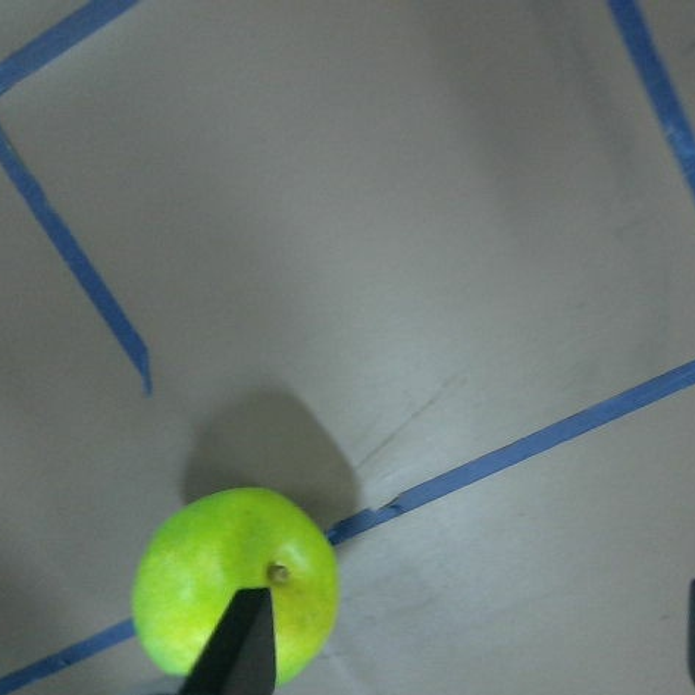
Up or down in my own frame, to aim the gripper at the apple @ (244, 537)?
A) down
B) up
A

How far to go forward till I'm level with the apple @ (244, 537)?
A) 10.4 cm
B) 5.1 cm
A

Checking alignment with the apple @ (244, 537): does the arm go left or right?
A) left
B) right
A

